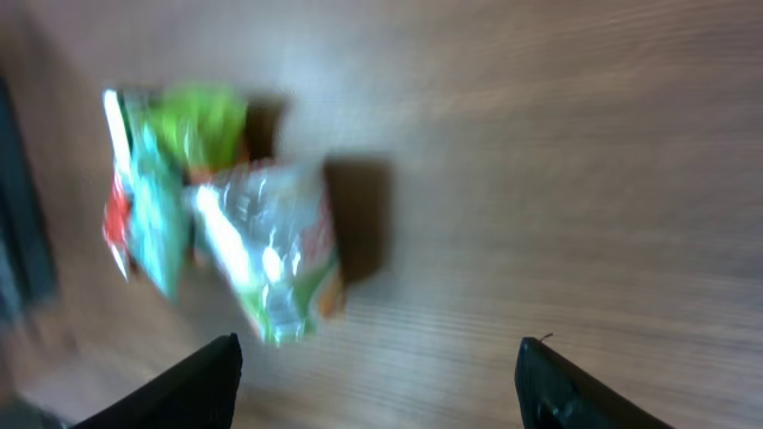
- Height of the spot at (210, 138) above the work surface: 4 cm.
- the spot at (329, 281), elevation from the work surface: 4 cm.
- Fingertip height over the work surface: 16 cm.
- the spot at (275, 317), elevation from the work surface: 7 cm.
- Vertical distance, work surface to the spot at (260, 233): 7 cm.
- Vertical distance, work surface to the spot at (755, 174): 0 cm.
